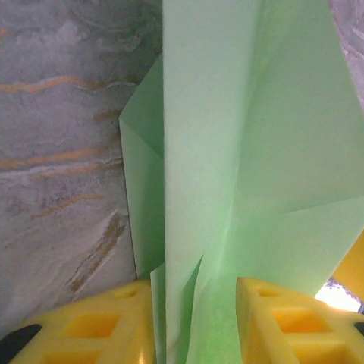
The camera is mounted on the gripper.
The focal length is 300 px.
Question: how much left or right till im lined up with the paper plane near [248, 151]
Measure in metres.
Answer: 0.017 to the right

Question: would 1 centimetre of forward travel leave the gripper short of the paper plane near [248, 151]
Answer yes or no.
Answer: yes

